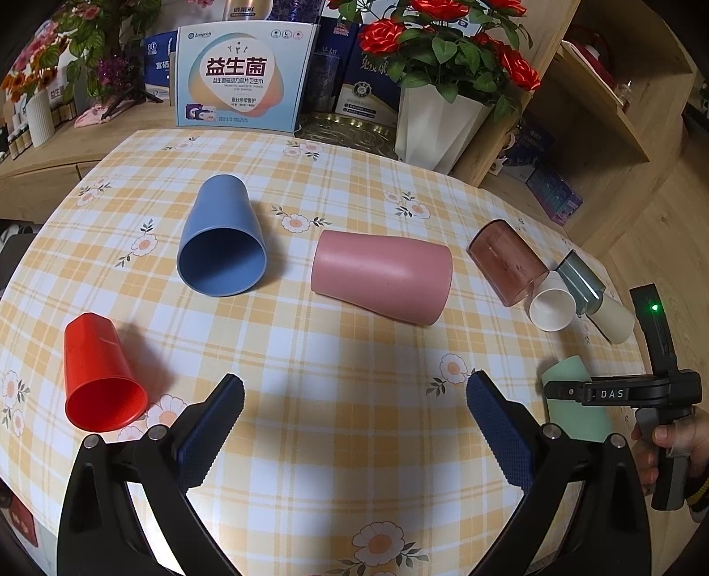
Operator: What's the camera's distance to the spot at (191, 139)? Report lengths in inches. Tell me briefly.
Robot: 13.6 inches from the camera.
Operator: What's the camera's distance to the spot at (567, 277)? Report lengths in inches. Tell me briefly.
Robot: 13.5 inches from the camera.
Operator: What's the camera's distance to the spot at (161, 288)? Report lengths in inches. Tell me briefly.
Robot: 7.8 inches from the camera.
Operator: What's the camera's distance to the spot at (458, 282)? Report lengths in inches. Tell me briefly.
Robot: 11.8 inches from the camera.
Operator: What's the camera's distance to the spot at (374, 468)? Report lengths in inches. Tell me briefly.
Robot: 6.5 inches from the camera.
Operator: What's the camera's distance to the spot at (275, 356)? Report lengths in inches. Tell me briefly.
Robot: 7.7 inches from the camera.
